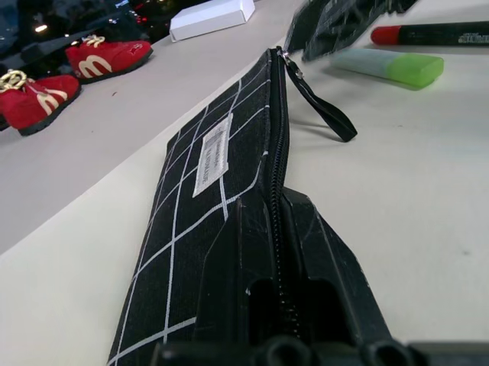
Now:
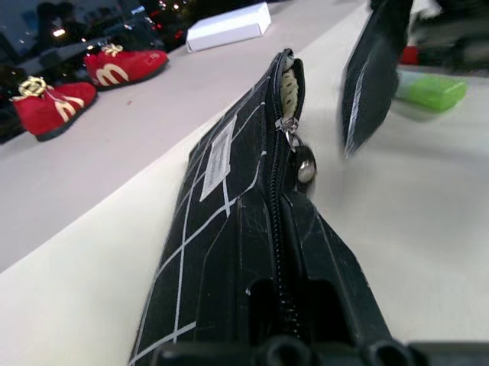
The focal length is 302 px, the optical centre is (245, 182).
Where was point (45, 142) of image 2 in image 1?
[28, 137]
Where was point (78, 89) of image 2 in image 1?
[60, 82]
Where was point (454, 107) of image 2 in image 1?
[434, 83]
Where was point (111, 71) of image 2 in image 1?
[93, 62]
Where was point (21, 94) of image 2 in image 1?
[1, 87]
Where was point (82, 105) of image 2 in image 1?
[65, 98]
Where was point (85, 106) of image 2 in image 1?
[68, 99]
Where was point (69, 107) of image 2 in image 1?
[51, 100]
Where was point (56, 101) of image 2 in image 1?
[38, 93]
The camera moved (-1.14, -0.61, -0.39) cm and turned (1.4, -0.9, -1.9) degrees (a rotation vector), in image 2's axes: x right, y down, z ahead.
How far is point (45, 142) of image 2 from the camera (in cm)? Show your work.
Same point in image 1: (28, 137)
Lens distortion: small
Corrected for the turn = (28, 137) rotated by (-1.4, 0.9, 1.9) degrees = (37, 138)
Shift in x = 37 - 45 = -8 px, too small to triangulate
Depth ≈ 50.5 cm
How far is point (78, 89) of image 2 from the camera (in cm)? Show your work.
Same point in image 1: (60, 82)
Lens distortion: small
Corrected for the turn = (60, 82) rotated by (-1.4, 0.9, 1.9) degrees = (71, 85)
Shift in x = 71 - 78 = -7 px, too small to triangulate
Depth ≈ 57.4 cm
